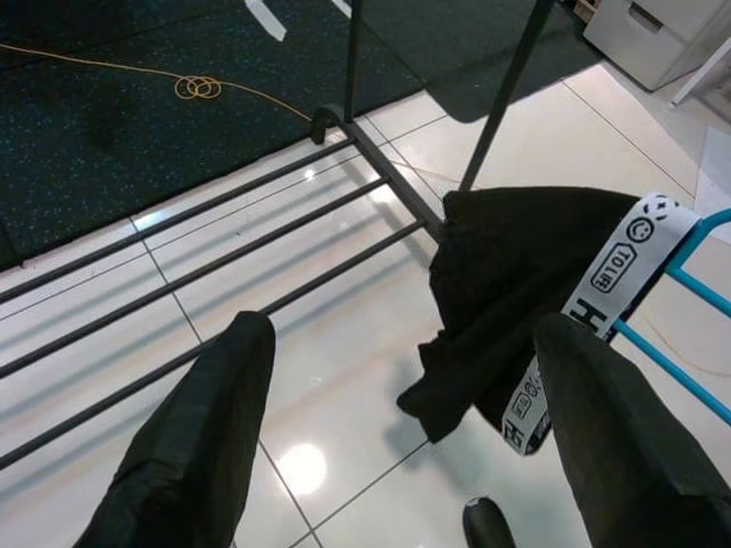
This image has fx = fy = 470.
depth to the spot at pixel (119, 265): 81.9 cm.
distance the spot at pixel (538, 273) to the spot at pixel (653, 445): 31.7 cm.
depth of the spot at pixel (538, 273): 37.0 cm.
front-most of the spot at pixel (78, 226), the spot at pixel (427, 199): The spot at pixel (78, 226).
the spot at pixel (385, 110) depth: 108.6 cm.
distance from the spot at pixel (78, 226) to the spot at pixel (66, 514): 47.1 cm.
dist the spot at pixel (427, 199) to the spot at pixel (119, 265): 60.9 cm.
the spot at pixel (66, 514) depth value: 63.2 cm.
